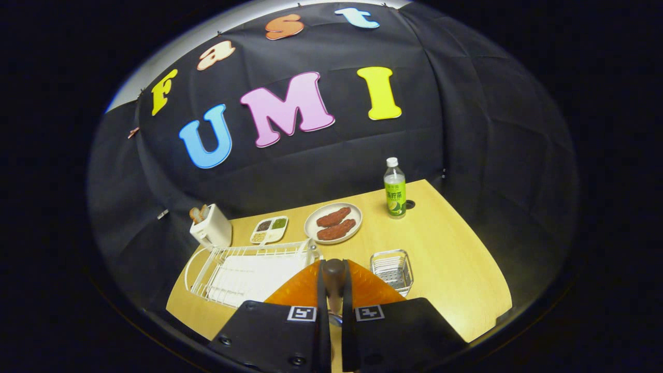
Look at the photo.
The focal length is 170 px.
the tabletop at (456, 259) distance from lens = 296 mm
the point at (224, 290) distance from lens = 358 mm
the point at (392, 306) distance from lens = 64 mm
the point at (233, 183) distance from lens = 720 mm
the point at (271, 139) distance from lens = 647 mm
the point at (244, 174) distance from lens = 708 mm
